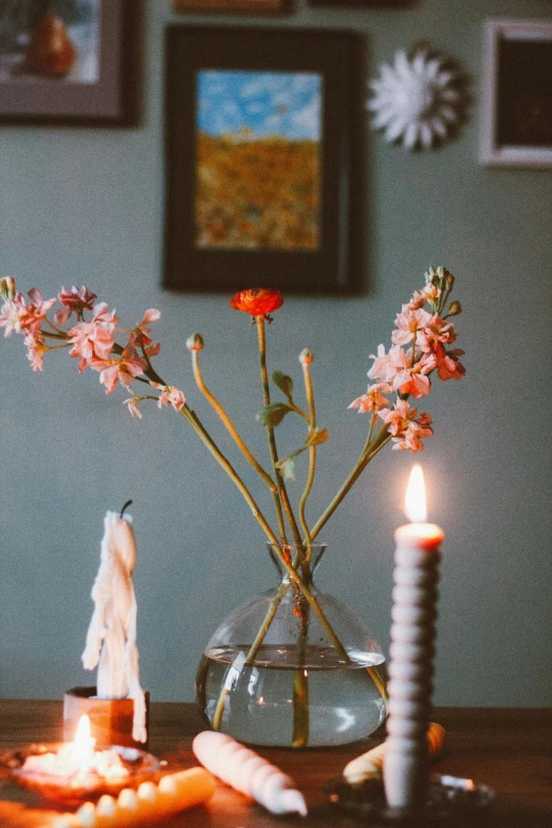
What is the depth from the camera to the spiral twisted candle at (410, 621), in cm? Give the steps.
Edge pixels: (421, 469), (406, 814)
Actual size across the view ≈ 25.0 cm
Size in the image = sqrt((421 - 406)^2 + (814 - 469)^2) = 345 px
Focal length ≈ 870 px
Distance from the camera = focal length * actual size / size in the image = 870 * 25.0 / 345 = 63.0 cm
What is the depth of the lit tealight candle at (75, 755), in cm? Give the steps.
Edge pixels: (16, 774), (89, 719)
Actual size across the view ≈ 8.0 cm
Size in the image = sqrt((89 - 16)^2 + (774 - 719)^2) = 91 px
Distance from the camera = focal length * actual size / size in the image = 870 * 8.0 / 91 = 76.5 cm
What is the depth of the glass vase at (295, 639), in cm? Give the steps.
Edge pixels: (314, 545), (314, 747)
Actual size across the view ≈ 20.5 cm
Size in the image = 747 - 545 = 202 px
Distance from the camera = focal length * actual size / size in the image = 870 * 20.5 / 202 = 88.3 cm
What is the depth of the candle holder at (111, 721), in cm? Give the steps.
Edge pixels: (62, 718), (150, 718)
Actual size across the view ≈ 8.4 cm
Size in the image = 150 - 62 = 88 px
Distance from the camera = focal length * actual size / size in the image = 870 * 8.4 / 88 = 83.0 cm
